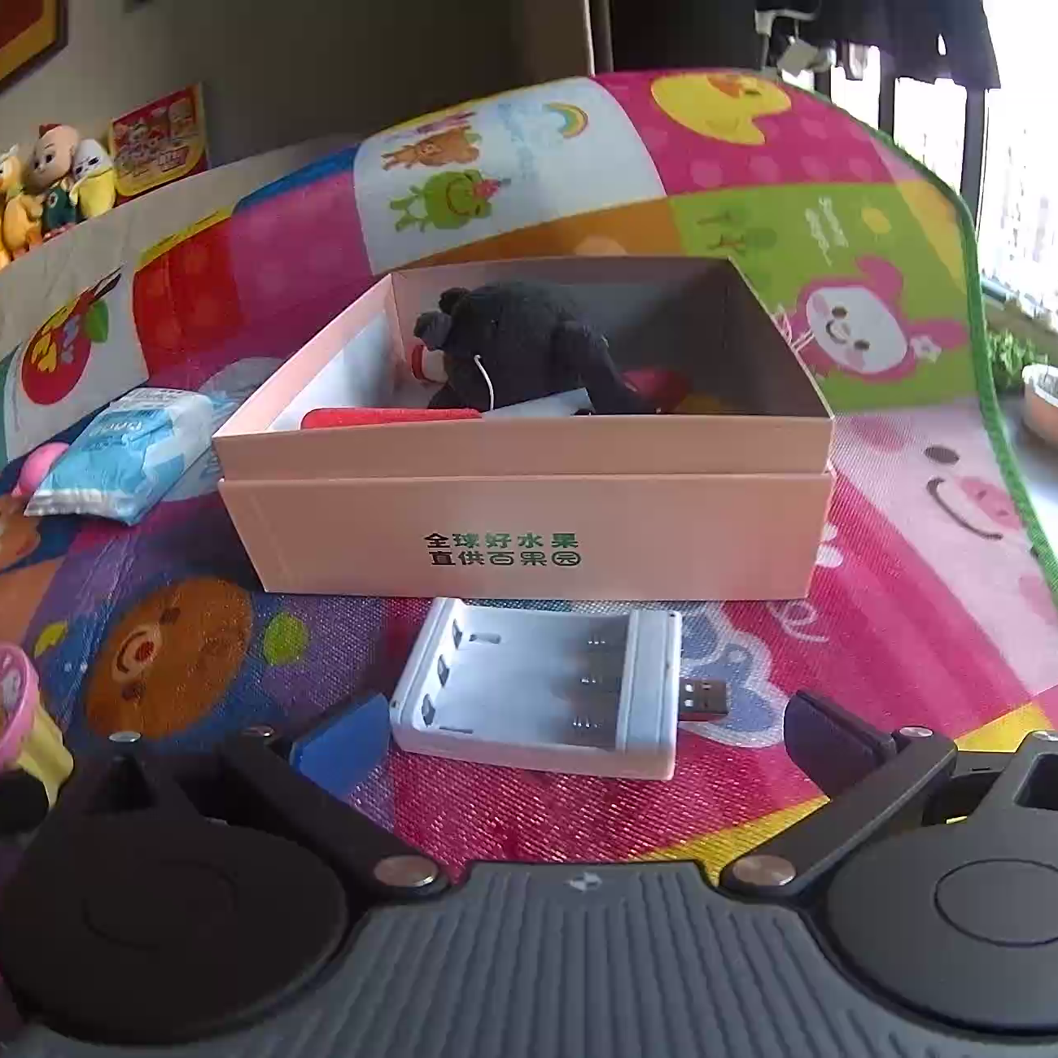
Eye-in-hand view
Input: Compute the real length of the white battery charger. Answer in m. Reply in plain English.
Output: 0.091 metres or so.
Input: camera to the white battery charger distance pls
Answer in m. Reply in plain English.
Output: Maybe 0.160 metres.
